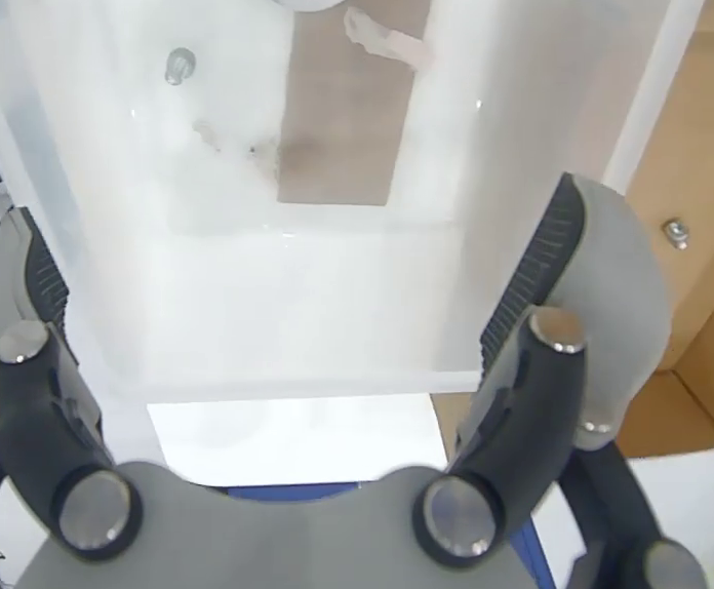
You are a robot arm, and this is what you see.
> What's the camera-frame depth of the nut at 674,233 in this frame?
329 millimeters
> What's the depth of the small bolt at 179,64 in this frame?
199 millimeters
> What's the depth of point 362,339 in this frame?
375 millimeters
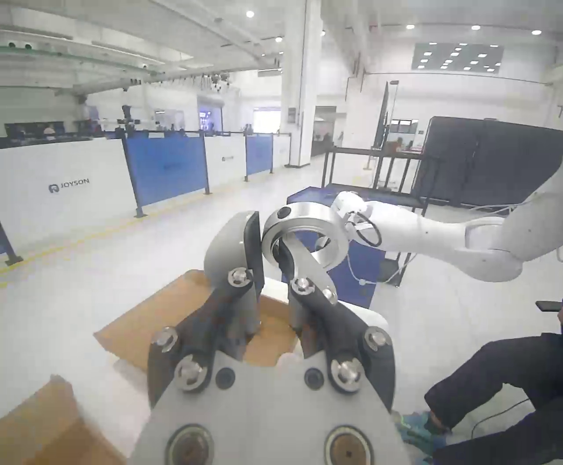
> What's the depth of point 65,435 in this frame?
301 millimeters
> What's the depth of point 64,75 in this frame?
4133 millimeters
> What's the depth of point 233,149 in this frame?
4541 millimeters
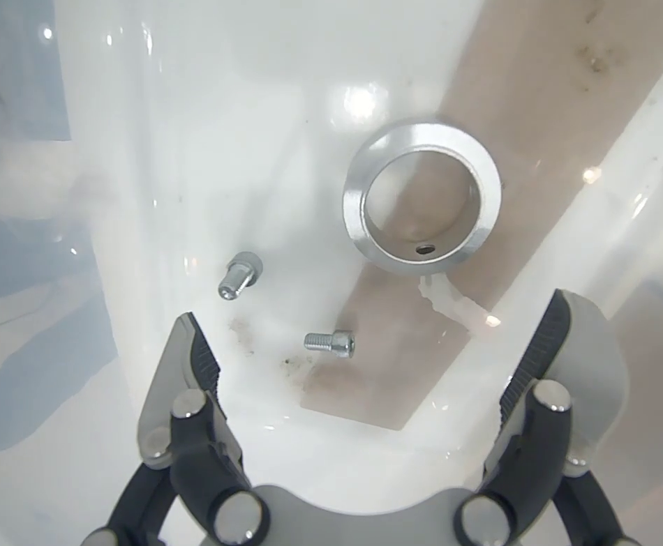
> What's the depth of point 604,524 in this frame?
60 millimeters
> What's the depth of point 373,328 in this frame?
152 millimeters
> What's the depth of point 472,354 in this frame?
158 millimeters
